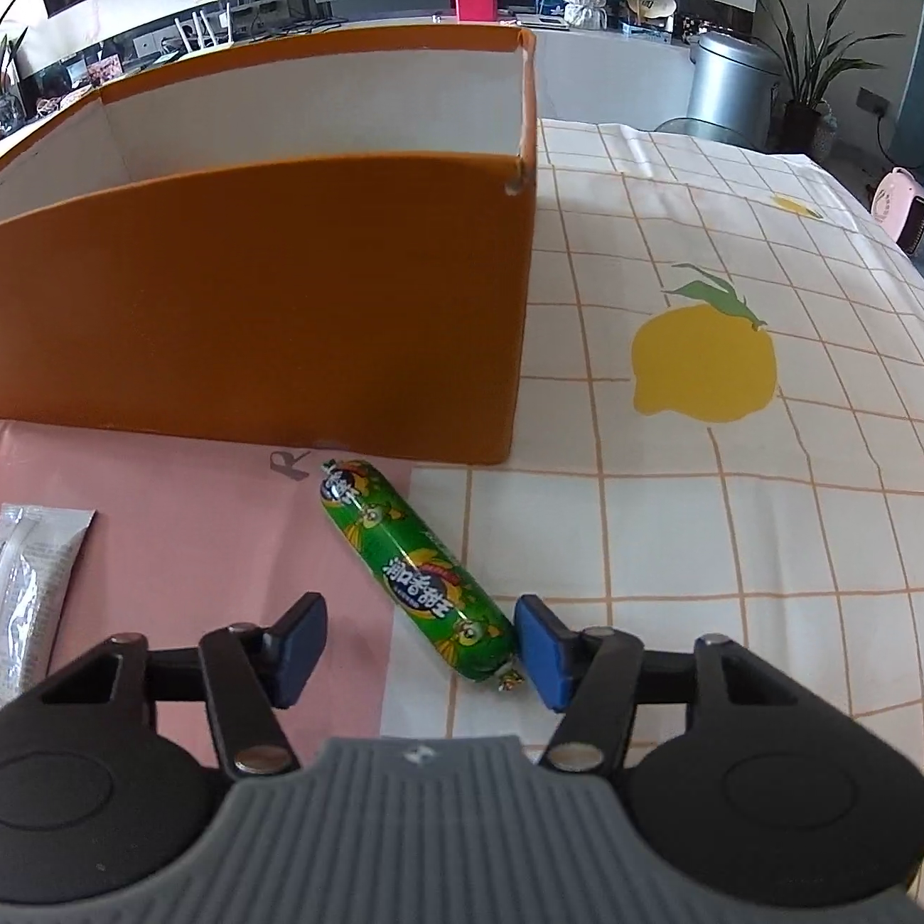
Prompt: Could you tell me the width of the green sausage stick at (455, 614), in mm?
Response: 21 mm

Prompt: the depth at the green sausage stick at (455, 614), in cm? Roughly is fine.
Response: 15 cm

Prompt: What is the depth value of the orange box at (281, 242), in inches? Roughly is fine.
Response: 5 in

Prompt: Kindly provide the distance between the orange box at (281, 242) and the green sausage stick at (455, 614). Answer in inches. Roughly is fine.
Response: 4 in

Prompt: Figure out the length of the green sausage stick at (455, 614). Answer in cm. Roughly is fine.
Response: 9 cm

